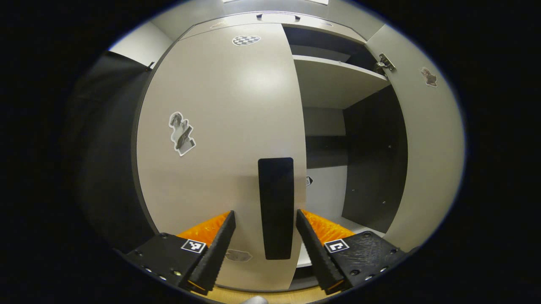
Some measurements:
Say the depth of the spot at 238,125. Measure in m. ~0.140 m
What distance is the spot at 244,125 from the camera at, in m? ~0.140 m
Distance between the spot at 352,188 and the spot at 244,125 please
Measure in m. ~0.452 m
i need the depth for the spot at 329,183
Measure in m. ~0.456 m
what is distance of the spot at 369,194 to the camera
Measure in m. ~0.302 m
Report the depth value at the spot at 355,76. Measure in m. ~0.191 m
